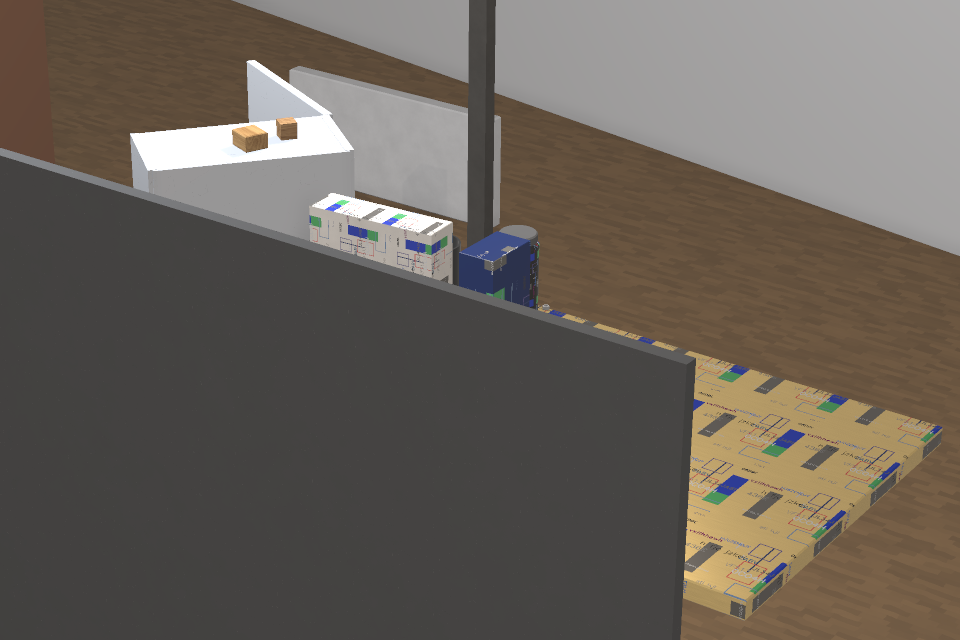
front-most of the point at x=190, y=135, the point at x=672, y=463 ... The point at x=672, y=463
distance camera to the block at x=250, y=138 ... 10.7 feet
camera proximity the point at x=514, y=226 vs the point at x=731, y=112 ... The point at x=514, y=226
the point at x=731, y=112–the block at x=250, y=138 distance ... 11.1 feet
